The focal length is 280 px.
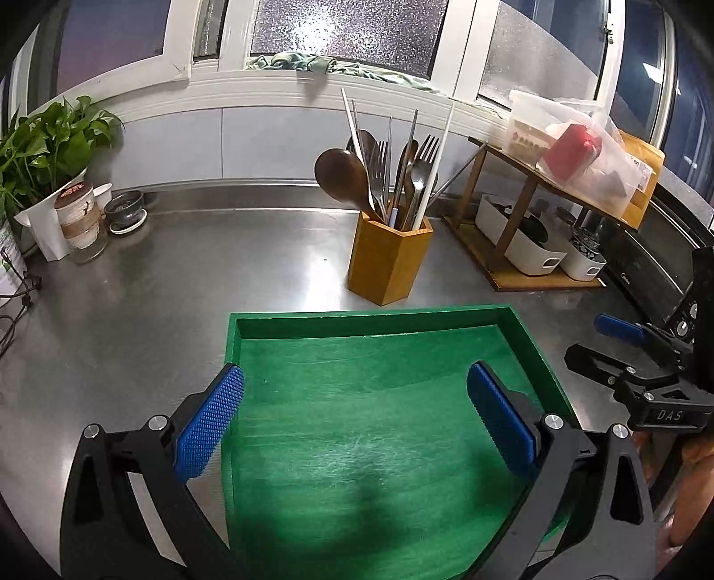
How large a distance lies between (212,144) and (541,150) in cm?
56.4

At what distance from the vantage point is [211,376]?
224mm

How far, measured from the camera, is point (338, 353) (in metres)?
0.259

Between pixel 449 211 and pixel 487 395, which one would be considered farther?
pixel 449 211

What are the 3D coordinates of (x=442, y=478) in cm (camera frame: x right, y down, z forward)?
(7.1, 15.8, 17.8)

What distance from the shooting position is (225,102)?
0.336 meters

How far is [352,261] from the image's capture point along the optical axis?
325 mm

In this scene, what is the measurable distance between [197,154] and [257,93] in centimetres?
15.0

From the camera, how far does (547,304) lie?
409 mm

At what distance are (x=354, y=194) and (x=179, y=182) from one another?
385 mm

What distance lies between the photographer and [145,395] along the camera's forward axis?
0.617 ft

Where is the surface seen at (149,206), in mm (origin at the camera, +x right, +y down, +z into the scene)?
(-395, -154, 397)

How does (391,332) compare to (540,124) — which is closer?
(391,332)

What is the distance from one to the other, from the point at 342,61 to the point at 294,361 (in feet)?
1.566

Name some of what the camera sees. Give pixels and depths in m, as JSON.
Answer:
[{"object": "steel counter", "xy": [156, 304], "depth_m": 0.268}, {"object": "green tray", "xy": [371, 324], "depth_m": 0.270}, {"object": "wooden holder", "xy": [388, 261], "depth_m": 0.294}, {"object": "utensils", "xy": [379, 176], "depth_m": 0.304}]

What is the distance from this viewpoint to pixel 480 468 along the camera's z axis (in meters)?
0.186

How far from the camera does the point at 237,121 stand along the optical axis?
14.35 inches

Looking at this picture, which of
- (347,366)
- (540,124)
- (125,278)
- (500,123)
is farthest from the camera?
(500,123)
